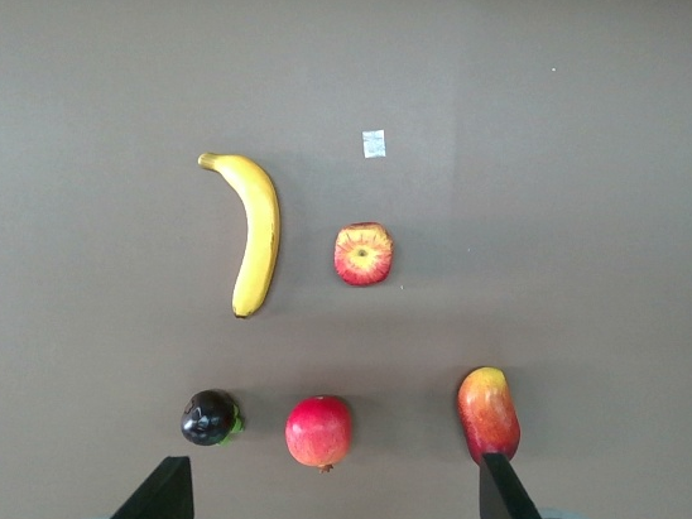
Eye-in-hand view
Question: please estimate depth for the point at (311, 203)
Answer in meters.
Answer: About 0.576 m.

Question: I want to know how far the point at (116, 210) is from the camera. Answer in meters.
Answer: About 0.594 m.

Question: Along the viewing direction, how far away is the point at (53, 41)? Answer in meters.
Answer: About 0.578 m.

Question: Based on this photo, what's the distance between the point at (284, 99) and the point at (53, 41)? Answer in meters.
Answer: About 0.270 m.

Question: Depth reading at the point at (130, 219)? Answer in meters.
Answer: About 0.594 m.

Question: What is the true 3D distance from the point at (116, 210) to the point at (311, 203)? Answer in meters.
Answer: About 0.232 m.

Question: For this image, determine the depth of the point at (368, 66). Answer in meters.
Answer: About 0.556 m.

